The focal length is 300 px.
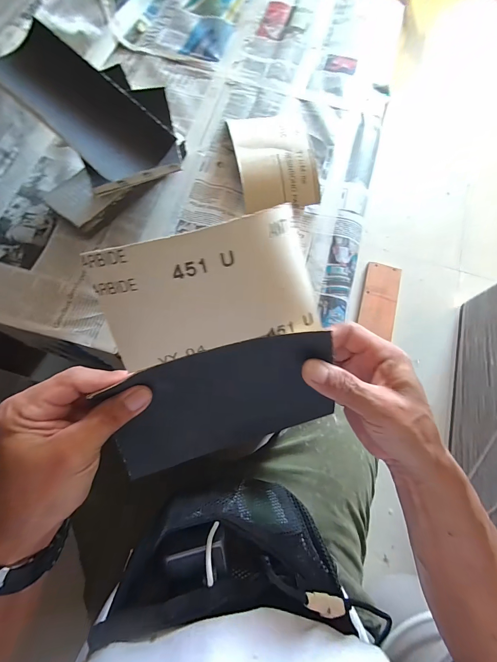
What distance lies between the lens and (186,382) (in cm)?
26.9

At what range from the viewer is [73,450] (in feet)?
0.67

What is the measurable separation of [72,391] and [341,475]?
0.41 m

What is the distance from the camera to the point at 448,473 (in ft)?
0.78

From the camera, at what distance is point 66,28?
1.379ft

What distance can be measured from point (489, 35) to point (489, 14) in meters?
0.10

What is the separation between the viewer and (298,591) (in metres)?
0.26

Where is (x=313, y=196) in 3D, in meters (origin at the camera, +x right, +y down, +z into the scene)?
(0.088, -0.183, 0.414)

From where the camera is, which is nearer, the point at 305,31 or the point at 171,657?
the point at 171,657

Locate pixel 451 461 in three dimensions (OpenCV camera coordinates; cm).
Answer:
(15.9, 10.2, 23.8)

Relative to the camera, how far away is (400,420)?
222 mm

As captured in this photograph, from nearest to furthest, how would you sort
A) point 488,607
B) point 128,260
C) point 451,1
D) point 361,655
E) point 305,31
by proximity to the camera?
point 128,260, point 361,655, point 488,607, point 305,31, point 451,1

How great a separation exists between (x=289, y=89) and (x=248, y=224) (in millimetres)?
438

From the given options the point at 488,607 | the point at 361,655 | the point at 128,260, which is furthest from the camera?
the point at 488,607

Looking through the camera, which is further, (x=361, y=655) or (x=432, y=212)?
(x=432, y=212)

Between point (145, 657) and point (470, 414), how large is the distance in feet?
2.70

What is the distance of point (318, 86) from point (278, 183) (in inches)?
9.10

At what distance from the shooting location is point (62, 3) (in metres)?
0.41

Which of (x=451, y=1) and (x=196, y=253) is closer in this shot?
(x=196, y=253)

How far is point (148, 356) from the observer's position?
0.23 meters

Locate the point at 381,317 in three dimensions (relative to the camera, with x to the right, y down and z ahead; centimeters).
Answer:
(37.5, -3.8, 86.1)

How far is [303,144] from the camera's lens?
1.343 ft

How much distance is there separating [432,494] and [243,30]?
28.61 inches
